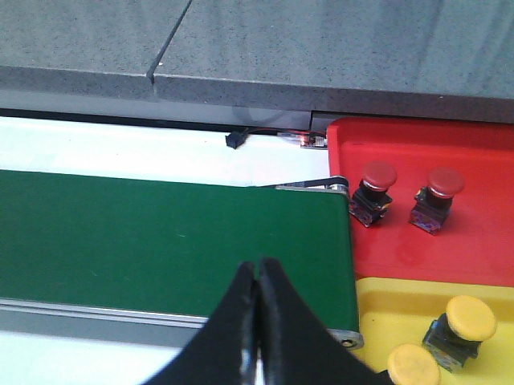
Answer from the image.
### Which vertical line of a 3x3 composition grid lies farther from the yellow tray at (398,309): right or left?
left

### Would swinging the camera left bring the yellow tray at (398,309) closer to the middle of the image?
no

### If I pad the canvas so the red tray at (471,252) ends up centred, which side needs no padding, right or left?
left

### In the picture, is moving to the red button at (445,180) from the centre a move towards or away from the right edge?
towards

